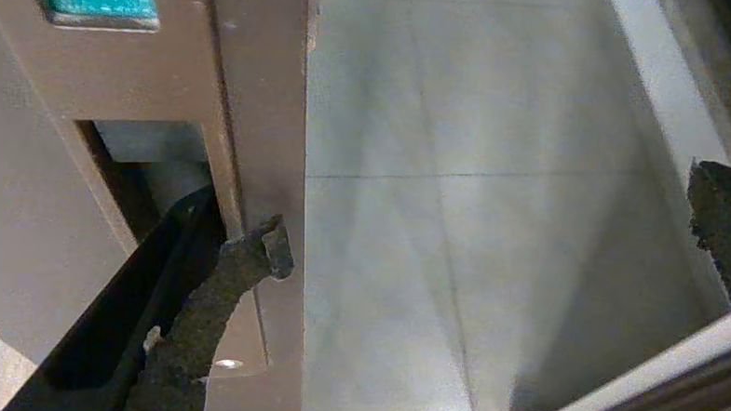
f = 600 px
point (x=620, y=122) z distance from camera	151 cm
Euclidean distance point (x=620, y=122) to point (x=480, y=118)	38 cm
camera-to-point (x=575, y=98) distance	154 cm
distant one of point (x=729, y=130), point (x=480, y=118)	point (x=480, y=118)
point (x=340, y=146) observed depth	142 cm
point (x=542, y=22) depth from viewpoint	164 cm
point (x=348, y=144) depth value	142 cm
